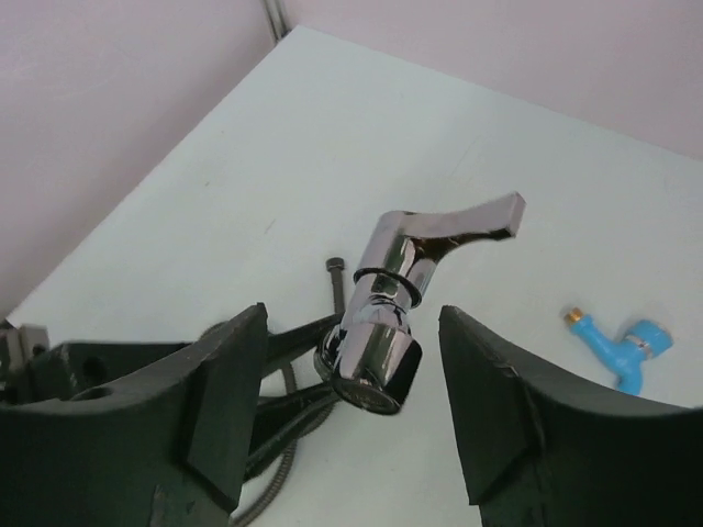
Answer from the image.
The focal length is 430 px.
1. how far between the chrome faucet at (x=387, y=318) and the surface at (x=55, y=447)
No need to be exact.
~114 mm
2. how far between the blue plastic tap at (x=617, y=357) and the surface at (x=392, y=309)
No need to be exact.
~413 mm
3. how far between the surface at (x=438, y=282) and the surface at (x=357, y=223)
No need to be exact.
~142 mm
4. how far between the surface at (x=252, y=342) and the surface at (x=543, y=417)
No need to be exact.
~86 mm
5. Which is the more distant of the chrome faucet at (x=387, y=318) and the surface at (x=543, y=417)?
the chrome faucet at (x=387, y=318)
